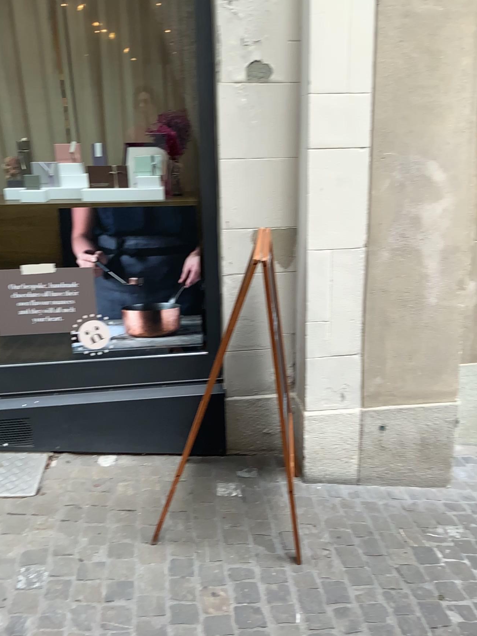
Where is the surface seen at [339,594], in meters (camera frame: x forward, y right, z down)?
(2.05, 0.36, 0.97)

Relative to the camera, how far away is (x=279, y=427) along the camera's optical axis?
2370 millimetres

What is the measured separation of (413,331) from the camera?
2.57 meters

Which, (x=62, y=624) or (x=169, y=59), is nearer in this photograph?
(x=62, y=624)

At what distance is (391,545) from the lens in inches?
91.9

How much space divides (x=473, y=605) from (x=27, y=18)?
124 inches

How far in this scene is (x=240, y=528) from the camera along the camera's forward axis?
7.60ft

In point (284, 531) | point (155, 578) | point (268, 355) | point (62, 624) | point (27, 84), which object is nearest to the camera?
point (62, 624)

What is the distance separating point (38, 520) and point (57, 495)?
16 cm

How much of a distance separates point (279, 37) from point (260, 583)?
208cm

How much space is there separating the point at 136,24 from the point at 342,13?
113cm

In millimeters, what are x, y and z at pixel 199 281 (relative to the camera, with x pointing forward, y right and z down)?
(2657, -176, -164)

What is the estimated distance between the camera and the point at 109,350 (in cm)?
272

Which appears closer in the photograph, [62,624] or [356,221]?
[62,624]

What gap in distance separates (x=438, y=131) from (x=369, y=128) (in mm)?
287

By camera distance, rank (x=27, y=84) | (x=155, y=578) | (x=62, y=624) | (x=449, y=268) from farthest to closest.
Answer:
(x=27, y=84) > (x=449, y=268) > (x=155, y=578) > (x=62, y=624)

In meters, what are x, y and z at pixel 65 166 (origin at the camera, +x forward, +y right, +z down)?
(2.85, -0.85, -0.74)

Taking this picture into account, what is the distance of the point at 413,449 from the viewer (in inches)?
107

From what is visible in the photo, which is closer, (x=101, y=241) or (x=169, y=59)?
(x=101, y=241)

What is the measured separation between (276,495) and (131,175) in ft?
5.56

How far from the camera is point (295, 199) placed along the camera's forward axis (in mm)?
2560

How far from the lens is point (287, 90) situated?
2.40 metres

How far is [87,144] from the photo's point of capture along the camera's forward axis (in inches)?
118
